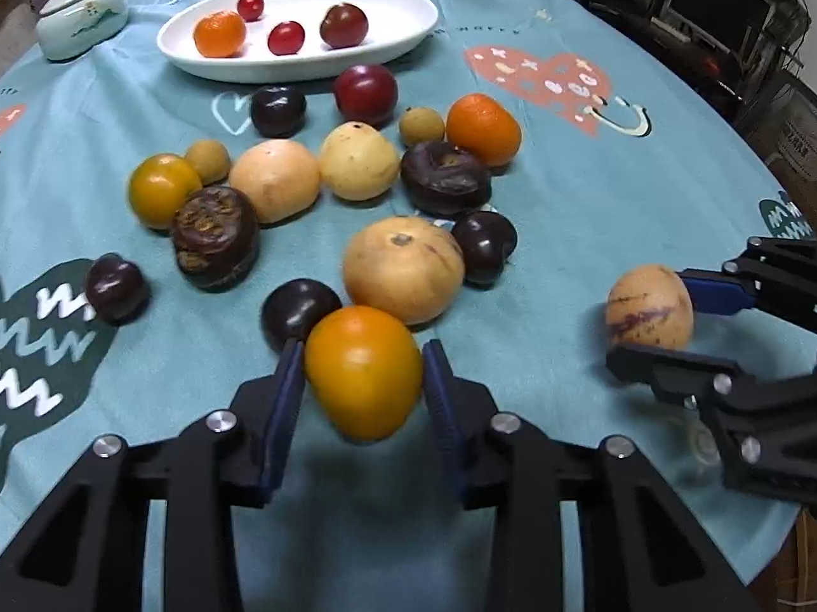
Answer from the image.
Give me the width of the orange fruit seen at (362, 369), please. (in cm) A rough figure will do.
3
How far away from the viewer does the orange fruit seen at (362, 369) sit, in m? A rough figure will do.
0.10
